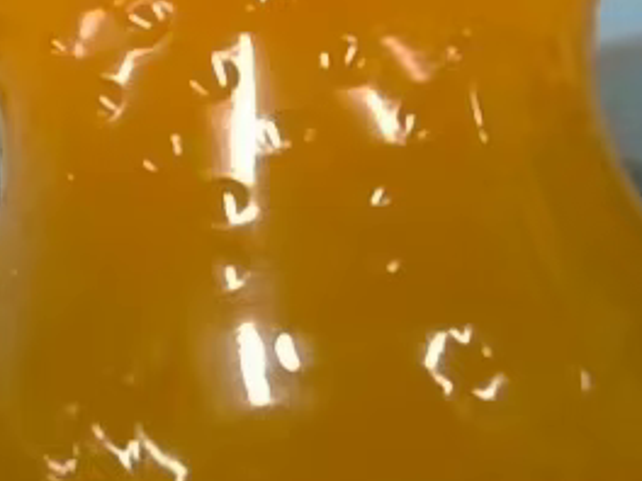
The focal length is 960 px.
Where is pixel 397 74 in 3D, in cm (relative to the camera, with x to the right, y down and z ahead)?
(0.5, -1.1, 6.1)

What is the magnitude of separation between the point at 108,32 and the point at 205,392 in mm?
24

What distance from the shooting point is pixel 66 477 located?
0.059 metres

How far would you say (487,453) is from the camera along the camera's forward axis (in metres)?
0.061

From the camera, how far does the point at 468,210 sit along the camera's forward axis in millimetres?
62

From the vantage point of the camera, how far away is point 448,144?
6.2 cm

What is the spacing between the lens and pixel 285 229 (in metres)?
0.059

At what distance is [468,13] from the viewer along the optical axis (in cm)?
6.2

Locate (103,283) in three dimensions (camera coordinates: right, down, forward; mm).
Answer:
(-14, 3, 61)

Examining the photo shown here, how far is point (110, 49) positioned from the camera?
0.199ft

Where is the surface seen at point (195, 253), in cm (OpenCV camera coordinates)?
(-0.8, 0.1, 6.0)

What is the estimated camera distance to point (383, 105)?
0.061 m

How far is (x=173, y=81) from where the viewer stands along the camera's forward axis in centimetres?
6.0

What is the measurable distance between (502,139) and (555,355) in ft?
0.046
